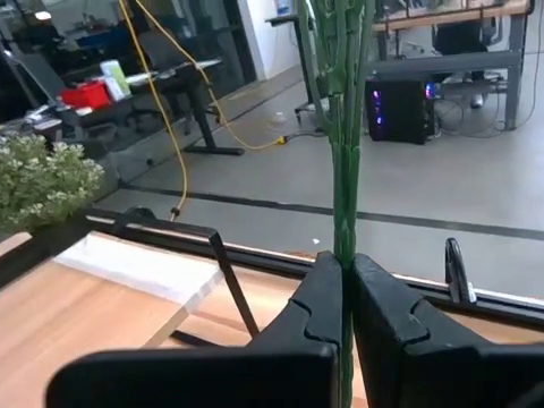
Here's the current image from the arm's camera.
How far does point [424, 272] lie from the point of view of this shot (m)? 1.525 meters.
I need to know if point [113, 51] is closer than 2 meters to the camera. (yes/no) No.
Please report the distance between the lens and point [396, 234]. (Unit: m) 1.800 meters.
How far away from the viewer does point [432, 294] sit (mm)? 391 millimeters.
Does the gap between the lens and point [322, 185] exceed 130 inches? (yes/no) No.
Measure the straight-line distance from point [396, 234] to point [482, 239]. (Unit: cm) 40.0 centimeters.
